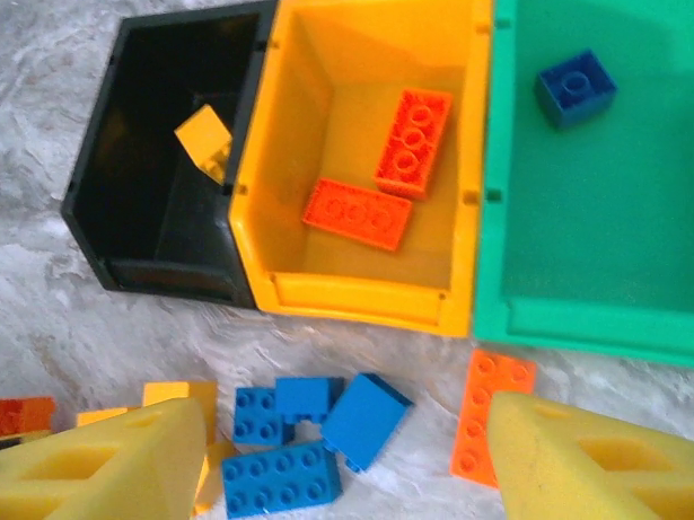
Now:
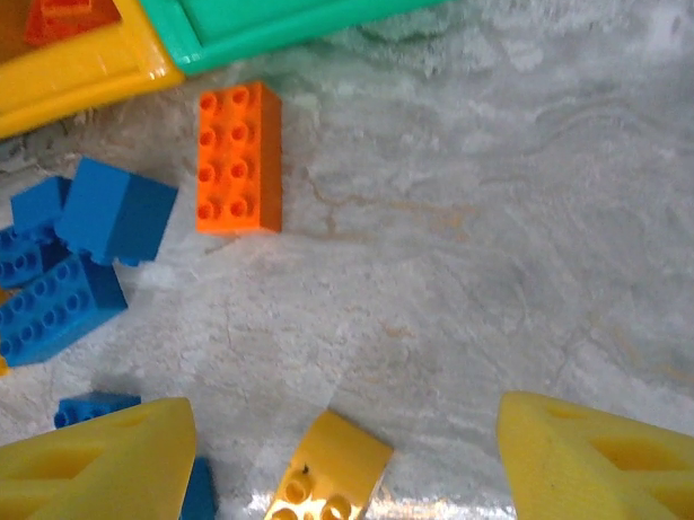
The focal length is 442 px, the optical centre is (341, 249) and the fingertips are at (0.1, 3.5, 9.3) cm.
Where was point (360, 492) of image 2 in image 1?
out of view
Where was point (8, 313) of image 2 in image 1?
[240, 471]
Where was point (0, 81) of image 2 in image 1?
[303, 285]
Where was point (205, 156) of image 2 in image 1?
[475, 413]
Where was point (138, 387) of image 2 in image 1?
out of view
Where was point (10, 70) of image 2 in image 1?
[318, 281]
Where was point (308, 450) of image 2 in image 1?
out of view
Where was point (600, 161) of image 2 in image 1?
out of view
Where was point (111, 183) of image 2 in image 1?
[386, 410]
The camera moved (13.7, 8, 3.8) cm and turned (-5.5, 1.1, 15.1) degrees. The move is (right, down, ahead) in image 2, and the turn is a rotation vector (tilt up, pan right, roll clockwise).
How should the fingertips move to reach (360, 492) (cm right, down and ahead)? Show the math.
Match in image 1: out of view, so can't triangulate
Estimated depth ~ 15.5 cm
Right of the camera = (x - centre x) * depth / focal length = (360 - 341) * 15.5 / 442 = 0.7 cm
Down from the camera = (y - centre y) * depth / focal length = (492 - 249) * 15.5 / 442 = 8.5 cm
Offset = (right, down, depth) - fingertips = (0.7, 8.5, 15.5) - (0.1, 3.5, 9.3) = (0.6, 5.0, 6.2) cm
Between the fingers? no
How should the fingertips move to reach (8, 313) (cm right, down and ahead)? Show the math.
Match in image 1: (240, 471)
Lens distortion: small
Without the rotation = (240, 471) rotated by (5.5, -1.1, -15.1) degrees = (289, 440)
Parallax in x = 289 - 8 = 281 px
Pixels from centre = 289 - 341 = -52 px
Depth = (focal length * move right - pixels from centre * move ahead) / parallax = (442 * 13.7 - (-52) * 3.8) / 281 = (6055.4 - (-197.6)) / 281 = 6253 / 281 = 22.3 cm
Right of the camera ~ -17.0 cm
Down from the camera ~ 3.2 cm
Offset = (right, down, depth) - fingertips = (-17.0, 3.2, 22.3) - (0.1, 3.5, 9.3) = (-17.1, -0.3, 13.0) cm
Between the fingers? no
